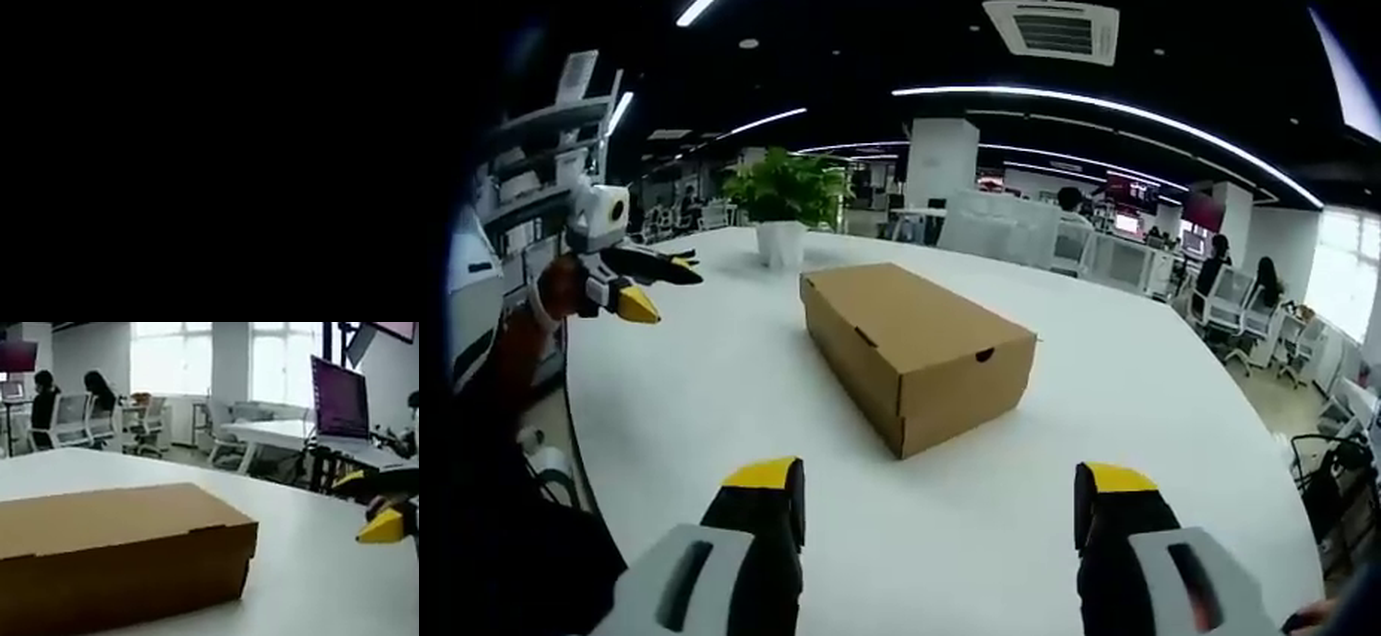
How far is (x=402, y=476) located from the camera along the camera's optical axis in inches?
14.51

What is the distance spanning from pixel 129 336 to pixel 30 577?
254.60 inches

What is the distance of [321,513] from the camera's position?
0.718m

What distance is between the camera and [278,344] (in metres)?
5.045

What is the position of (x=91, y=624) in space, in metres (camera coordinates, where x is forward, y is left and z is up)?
(0.278, 0.107, -0.136)

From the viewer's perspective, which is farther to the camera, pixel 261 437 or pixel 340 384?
pixel 261 437

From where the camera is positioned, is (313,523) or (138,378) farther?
(138,378)

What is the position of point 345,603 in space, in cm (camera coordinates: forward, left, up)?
(38.0, -18.0, -14.5)

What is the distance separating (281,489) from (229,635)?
60.4cm

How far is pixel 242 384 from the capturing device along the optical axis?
5364 millimetres

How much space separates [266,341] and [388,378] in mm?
2021

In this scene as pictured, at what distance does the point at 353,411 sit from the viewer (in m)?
1.038

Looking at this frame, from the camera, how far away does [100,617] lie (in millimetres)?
281

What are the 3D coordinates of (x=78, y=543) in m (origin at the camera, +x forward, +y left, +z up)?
(0.263, 0.109, -0.054)

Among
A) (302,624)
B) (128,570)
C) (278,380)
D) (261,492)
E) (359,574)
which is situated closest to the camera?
(128,570)

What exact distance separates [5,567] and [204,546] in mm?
182

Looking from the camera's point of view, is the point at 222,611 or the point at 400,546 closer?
the point at 222,611

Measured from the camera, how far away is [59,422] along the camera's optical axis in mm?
2934

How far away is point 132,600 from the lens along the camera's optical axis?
29.4 centimetres

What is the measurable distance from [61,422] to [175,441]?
291.2 centimetres

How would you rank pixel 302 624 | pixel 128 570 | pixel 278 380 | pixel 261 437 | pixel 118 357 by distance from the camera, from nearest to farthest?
pixel 128 570 → pixel 302 624 → pixel 261 437 → pixel 278 380 → pixel 118 357

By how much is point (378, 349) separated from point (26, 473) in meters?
4.815

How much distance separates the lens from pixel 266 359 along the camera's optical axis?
204.12 inches
